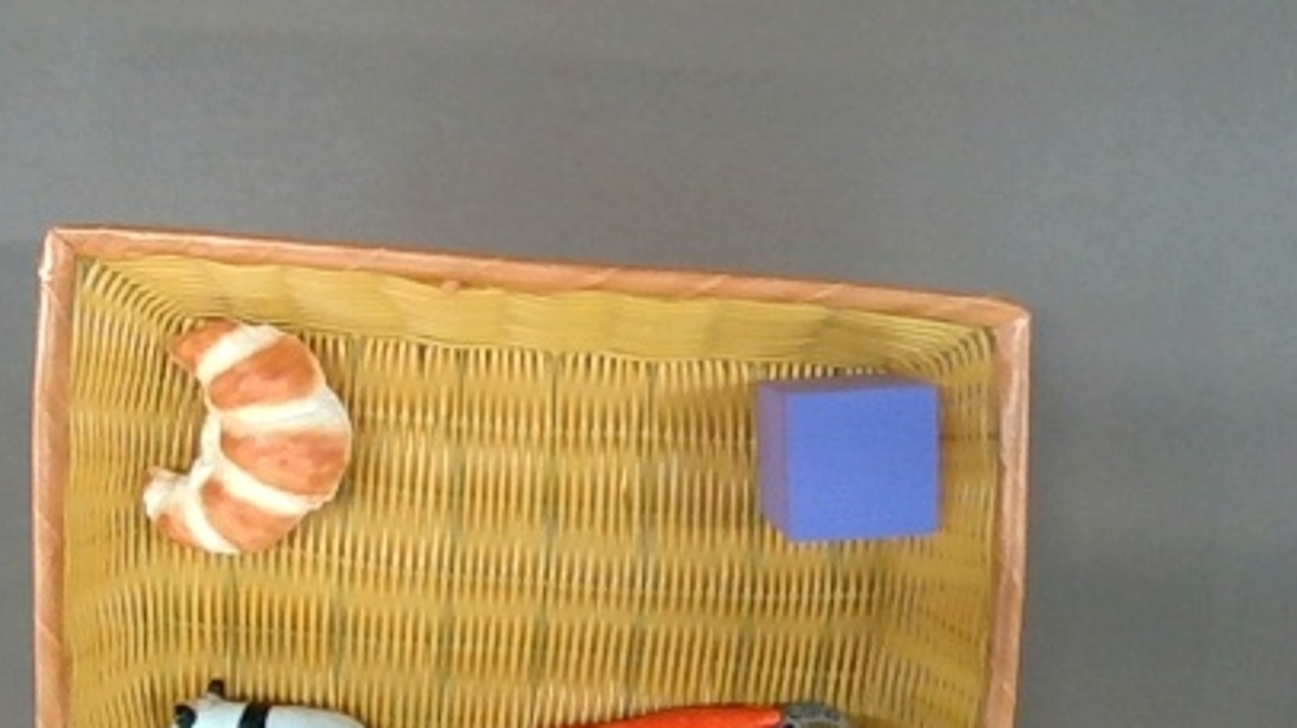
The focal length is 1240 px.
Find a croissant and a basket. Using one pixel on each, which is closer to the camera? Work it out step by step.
Croissant: pixel (273, 448), depth ≈ 50.2 cm
Basket: pixel (541, 547), depth ≈ 55.7 cm
Compare the depths: 50.2 < 55.7
Closer to the camera: croissant
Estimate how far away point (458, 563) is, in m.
0.557
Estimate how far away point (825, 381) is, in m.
0.523
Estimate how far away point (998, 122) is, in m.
0.549
